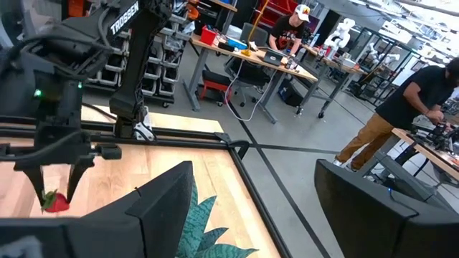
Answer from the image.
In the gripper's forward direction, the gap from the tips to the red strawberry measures 8.3 inches.
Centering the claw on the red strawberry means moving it 11.6 inches to the left and 7.5 inches down.
